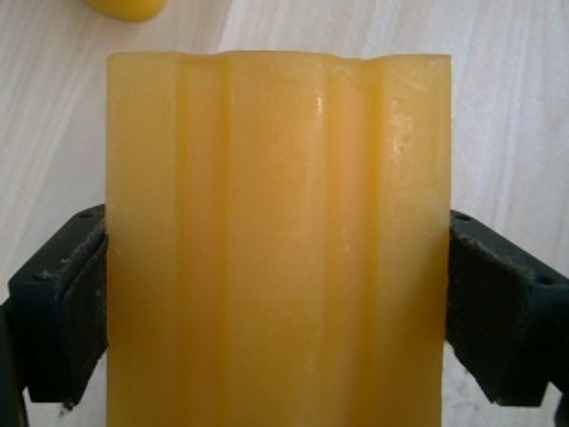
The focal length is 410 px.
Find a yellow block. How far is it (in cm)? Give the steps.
Position in the image: (277, 203)
Edge pixels: (111, 239), (446, 239)
Size in pixels = 446 - 111 = 335 px
Actual size ≈ 6.5 cm
Distance from the camera = focal length · actual size / size in pixels = 410 · 6.5 / 335 = 8.0 cm
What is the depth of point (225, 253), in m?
0.076
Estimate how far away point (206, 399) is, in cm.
7.9
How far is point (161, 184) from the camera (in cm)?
7.7
